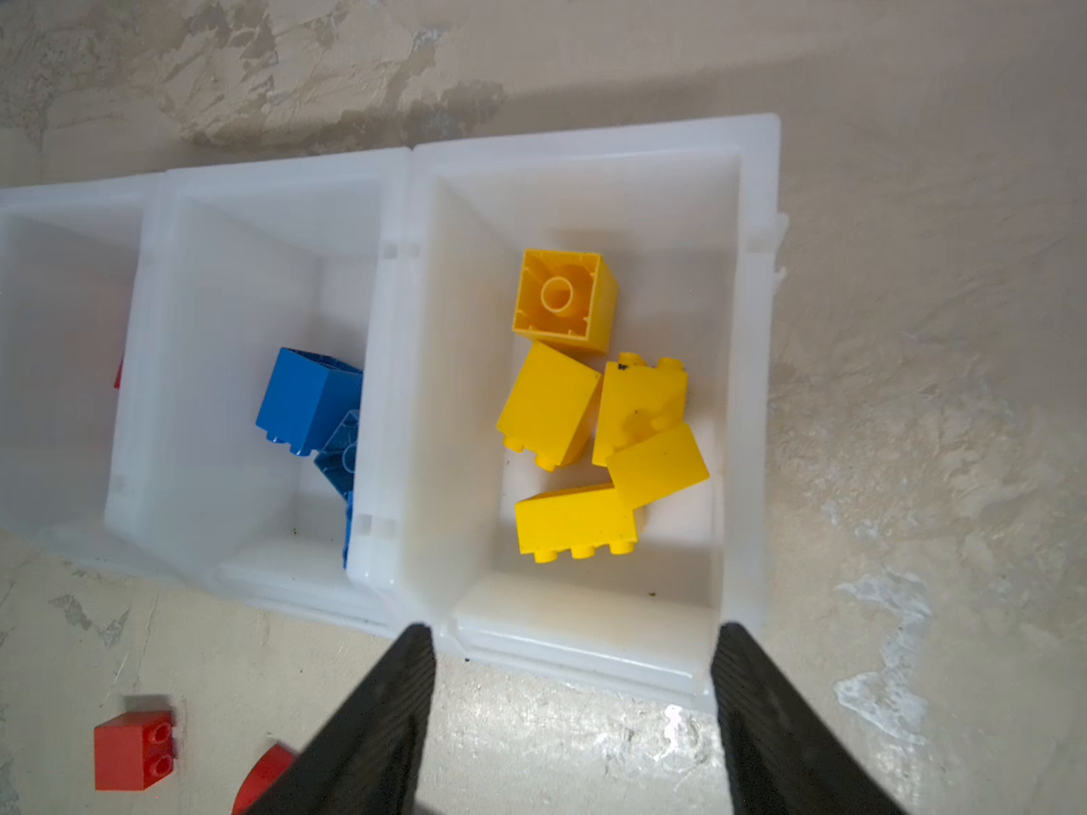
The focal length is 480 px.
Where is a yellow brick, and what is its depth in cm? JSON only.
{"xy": [547, 420], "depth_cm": 19.2}
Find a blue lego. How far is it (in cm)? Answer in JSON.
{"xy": [312, 394], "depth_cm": 22.6}
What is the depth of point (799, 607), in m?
0.193
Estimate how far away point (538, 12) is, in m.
0.249
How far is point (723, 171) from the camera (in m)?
0.146
